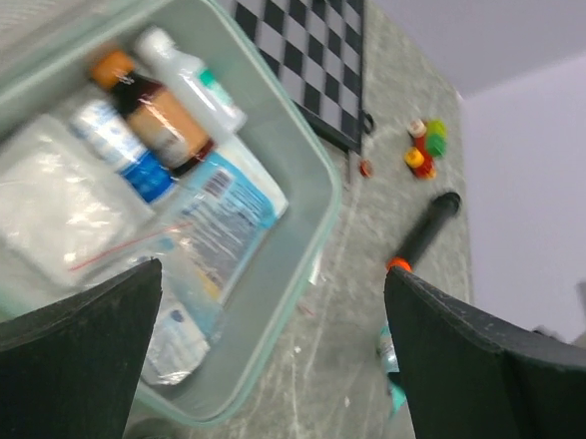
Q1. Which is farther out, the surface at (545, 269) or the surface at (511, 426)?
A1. The more distant is the surface at (545, 269).

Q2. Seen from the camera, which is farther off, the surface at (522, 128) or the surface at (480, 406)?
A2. The farther one is the surface at (522, 128).

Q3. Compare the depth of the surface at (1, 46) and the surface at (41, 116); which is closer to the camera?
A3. The surface at (1, 46) is nearer the lens.

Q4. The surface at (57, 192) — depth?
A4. It's about 9.9 inches away.

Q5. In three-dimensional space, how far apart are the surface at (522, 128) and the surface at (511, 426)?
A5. Around 36.3 inches, point to point.

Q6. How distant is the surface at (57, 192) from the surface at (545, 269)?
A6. Straight line: 31.9 inches.

